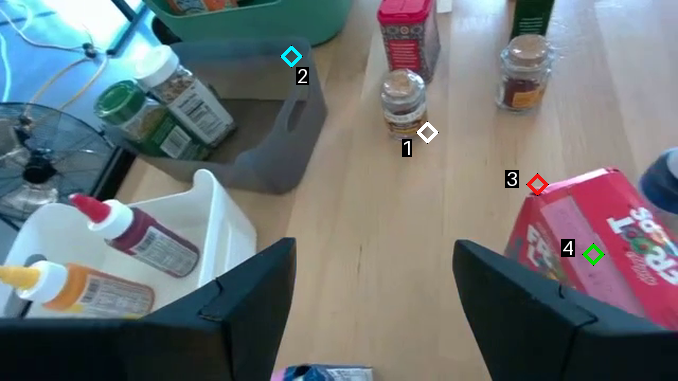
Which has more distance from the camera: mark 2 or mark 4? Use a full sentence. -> Of mark 4 and mark 2, the camera is farther from mark 2.
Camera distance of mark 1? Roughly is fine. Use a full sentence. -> The z-distance from the camera to mark 1 is 13 inches.
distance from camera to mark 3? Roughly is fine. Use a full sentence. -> Measured from the camera, mark 3 is 11 inches away.
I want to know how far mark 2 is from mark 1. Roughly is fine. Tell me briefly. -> Straight-line distance, mark 2 to mark 1: 6 inches.
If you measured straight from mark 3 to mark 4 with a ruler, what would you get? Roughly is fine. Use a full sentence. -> The actual distance between mark 3 and mark 4 is close to 6 inches.
